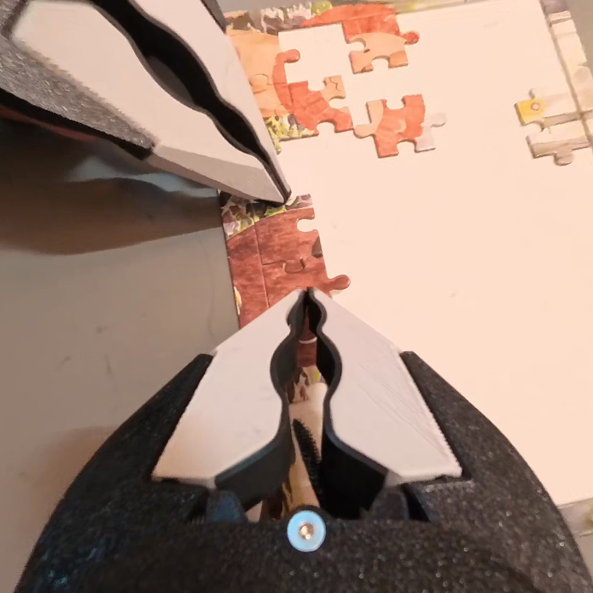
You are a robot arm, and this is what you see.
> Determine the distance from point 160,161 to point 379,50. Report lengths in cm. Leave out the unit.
14.9
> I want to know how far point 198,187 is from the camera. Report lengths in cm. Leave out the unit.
17.9
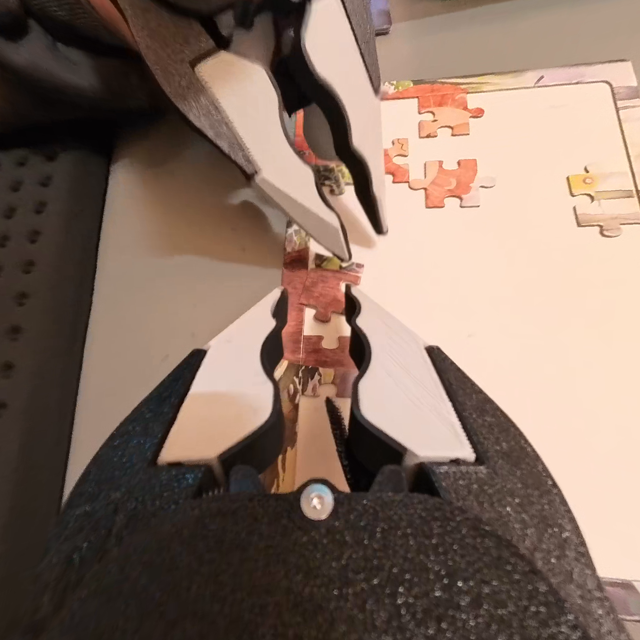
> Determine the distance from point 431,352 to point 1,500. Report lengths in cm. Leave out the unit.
22.4
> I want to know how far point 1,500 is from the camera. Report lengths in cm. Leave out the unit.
15.0
